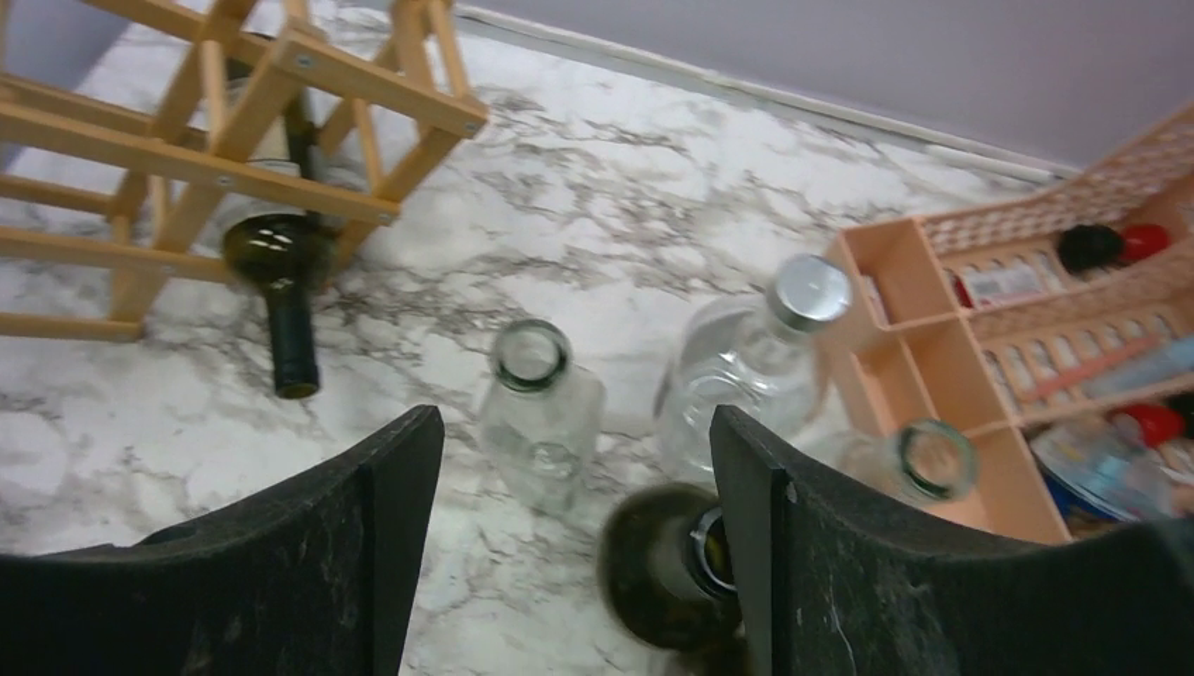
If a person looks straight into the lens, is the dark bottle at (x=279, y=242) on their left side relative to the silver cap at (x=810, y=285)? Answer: no
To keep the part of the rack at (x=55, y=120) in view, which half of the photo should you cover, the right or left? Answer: right
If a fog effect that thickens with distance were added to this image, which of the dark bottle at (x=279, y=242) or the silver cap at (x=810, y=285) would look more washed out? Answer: the dark bottle
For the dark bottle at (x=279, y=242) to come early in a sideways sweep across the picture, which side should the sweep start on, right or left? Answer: left
